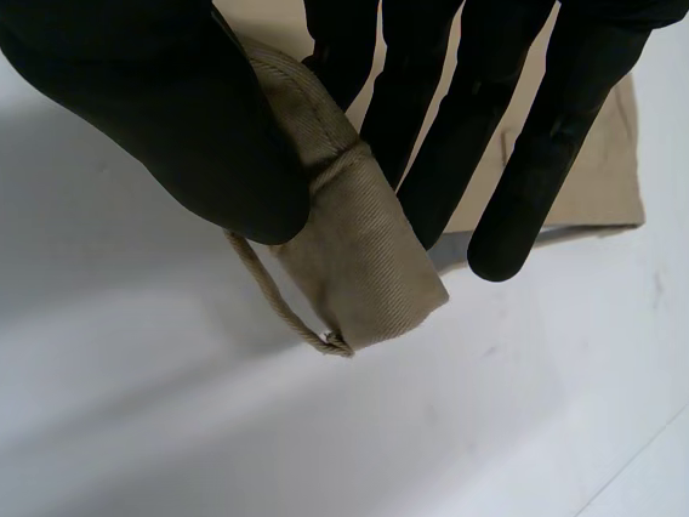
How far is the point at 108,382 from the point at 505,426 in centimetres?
22.3

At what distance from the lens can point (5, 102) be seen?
176 mm

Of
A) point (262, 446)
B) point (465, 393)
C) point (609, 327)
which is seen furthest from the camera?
point (609, 327)

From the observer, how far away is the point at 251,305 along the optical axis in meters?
0.215

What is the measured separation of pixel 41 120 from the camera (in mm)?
180

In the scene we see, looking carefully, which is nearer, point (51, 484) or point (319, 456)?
point (51, 484)

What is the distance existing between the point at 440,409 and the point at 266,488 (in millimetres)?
105

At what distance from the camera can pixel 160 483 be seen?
19.0 cm

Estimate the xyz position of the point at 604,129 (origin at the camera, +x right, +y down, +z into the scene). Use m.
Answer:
(0.200, -0.099, 0.364)

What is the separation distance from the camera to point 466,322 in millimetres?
278

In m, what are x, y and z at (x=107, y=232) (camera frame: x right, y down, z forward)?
(-0.093, -0.010, 0.189)

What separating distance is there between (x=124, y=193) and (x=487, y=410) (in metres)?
0.227

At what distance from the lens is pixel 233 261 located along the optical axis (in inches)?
8.35

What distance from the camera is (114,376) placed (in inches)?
7.29

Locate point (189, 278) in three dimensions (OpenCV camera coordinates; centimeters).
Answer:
(-6.5, 0.9, 20.3)

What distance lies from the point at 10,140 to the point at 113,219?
0.144 feet

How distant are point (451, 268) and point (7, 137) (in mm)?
216

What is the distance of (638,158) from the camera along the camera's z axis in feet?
1.283

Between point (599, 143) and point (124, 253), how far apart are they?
0.339 m

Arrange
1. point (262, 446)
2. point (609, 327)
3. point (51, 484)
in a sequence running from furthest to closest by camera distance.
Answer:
point (609, 327), point (262, 446), point (51, 484)

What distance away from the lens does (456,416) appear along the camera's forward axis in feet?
0.882

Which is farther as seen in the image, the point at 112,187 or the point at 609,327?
the point at 609,327

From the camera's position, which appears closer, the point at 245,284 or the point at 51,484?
the point at 51,484
